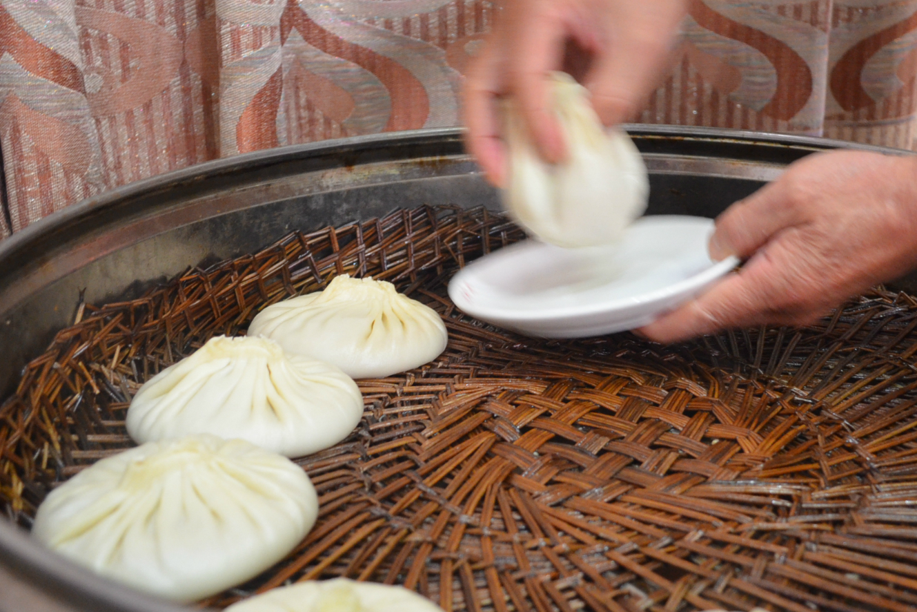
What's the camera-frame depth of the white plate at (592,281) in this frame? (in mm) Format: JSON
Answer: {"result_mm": 580}
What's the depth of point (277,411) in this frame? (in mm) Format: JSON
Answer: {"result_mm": 511}
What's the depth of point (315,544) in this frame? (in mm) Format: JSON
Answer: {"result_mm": 457}
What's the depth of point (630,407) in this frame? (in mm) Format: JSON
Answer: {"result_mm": 539}
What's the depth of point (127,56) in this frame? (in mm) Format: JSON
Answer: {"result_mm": 687}
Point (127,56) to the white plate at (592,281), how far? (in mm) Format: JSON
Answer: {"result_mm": 301}
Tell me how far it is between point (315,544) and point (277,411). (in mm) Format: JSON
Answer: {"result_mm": 76}
